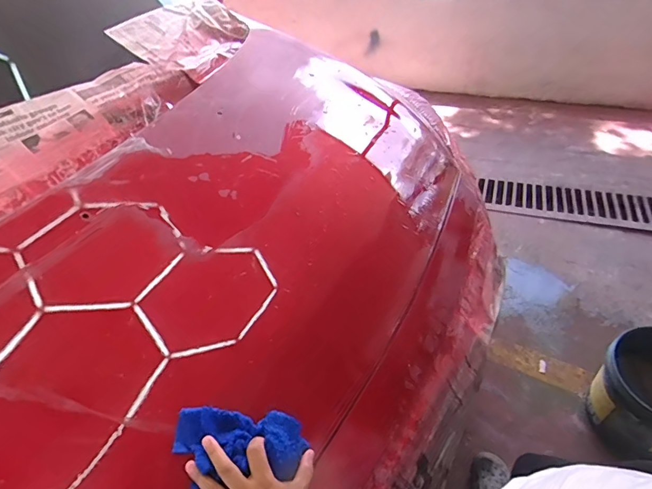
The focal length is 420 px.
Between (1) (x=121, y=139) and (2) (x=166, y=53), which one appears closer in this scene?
(1) (x=121, y=139)

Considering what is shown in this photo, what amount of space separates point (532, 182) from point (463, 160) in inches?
59.19

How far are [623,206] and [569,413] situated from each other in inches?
54.86

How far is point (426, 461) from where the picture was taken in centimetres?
79.2

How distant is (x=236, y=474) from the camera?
56.9cm

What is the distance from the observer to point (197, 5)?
141.7 cm

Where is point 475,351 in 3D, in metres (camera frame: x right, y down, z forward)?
(0.330, 0.235, 0.905)

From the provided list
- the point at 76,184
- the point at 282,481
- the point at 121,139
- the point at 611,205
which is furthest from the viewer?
the point at 611,205

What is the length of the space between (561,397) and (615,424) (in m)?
0.204

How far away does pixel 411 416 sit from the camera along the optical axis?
2.525 feet

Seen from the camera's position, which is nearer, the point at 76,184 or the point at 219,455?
the point at 219,455

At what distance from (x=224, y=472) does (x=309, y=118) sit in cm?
82.6

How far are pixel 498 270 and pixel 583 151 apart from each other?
185.6 centimetres

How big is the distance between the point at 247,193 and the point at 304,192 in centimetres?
11.9

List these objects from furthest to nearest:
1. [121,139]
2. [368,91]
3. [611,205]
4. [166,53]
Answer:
[611,205], [368,91], [166,53], [121,139]

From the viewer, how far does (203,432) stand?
24.33 inches

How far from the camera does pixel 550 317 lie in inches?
67.32

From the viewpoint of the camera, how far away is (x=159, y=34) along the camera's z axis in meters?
1.273

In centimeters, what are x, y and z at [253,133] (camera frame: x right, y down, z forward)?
(-17.4, -26.8, 101.8)

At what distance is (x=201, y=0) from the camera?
1448 millimetres

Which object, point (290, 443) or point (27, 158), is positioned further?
point (27, 158)

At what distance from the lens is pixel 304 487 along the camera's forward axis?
1.954ft

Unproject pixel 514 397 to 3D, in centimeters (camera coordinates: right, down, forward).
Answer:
(70.0, 56.6, 151.8)
